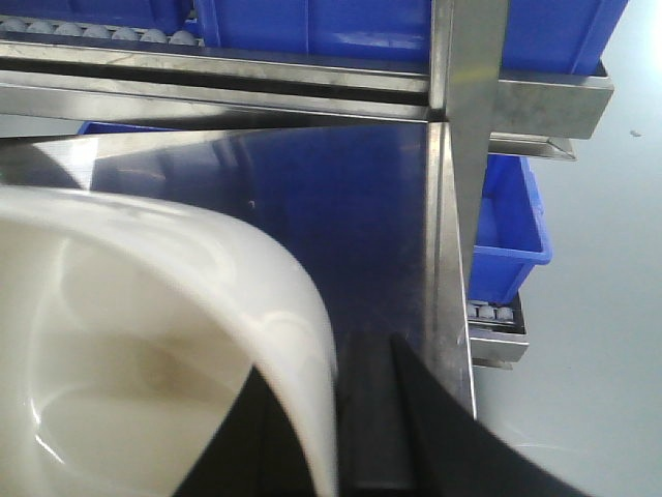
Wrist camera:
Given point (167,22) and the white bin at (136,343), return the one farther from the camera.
Point (167,22)

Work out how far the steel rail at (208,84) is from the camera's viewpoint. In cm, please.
54.1 cm

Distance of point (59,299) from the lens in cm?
16.1 cm

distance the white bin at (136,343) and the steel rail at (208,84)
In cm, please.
42.5 cm

